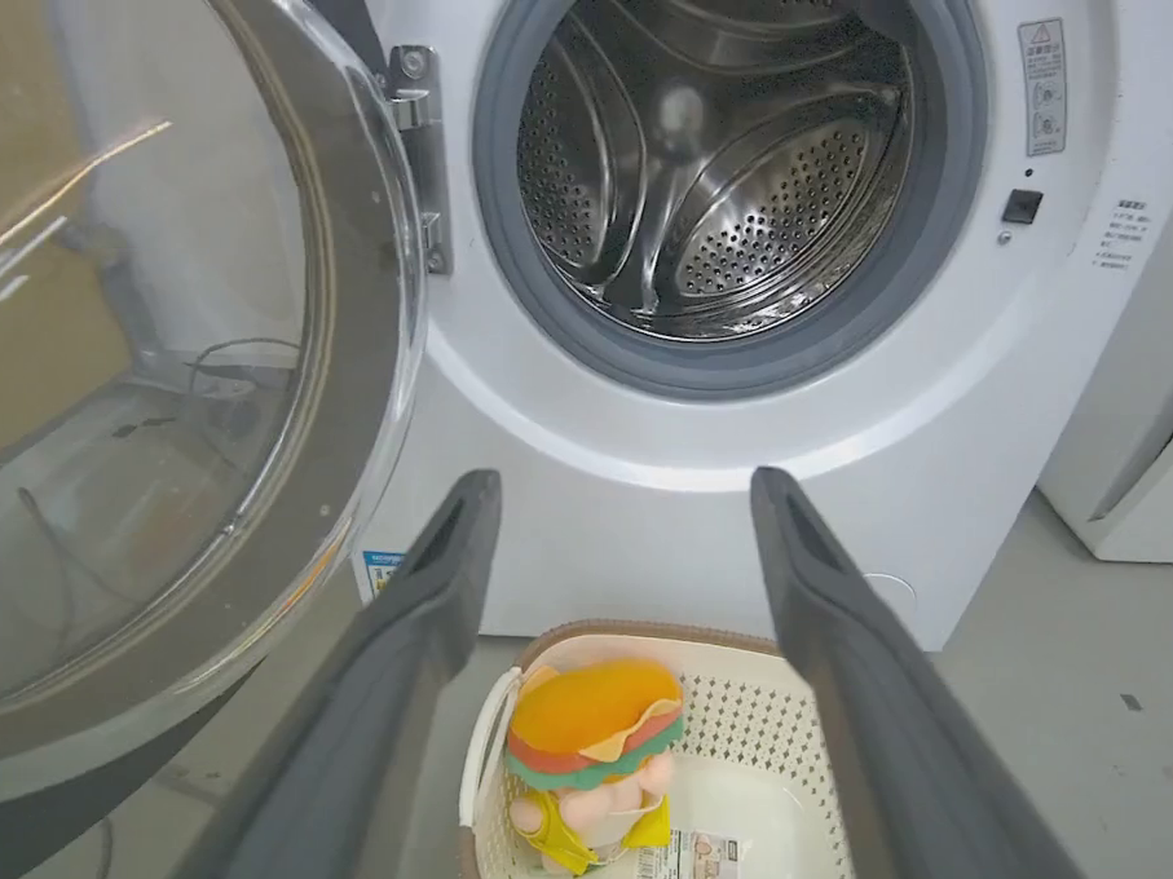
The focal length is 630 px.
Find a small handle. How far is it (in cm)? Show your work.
Location: (497, 706)
Edge pixels: (459, 816), (509, 670)
Size in the image = sqrt((509 - 459)**2 + (816 - 670)**2) = 154 px
Physical size ~ 10.1 cm
Distance from the camera = focal length * physical size / size in the image = 630 * 10.1 / 154 = 41.3 cm
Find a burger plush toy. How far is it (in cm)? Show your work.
Location: (595, 728)
Edge pixels: (591, 666), (600, 865)
Size in the image = sqrt((600 - 591)**2 + (865 - 666)**2) = 199 px
Physical size ~ 15.0 cm
Distance from the camera = focal length * physical size / size in the image = 630 * 15.0 / 199 = 47.5 cm
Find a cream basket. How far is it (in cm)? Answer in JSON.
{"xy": [755, 780], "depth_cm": 55.1}
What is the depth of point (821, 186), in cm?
74.6
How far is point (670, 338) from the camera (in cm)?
50.7
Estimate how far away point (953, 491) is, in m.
0.54
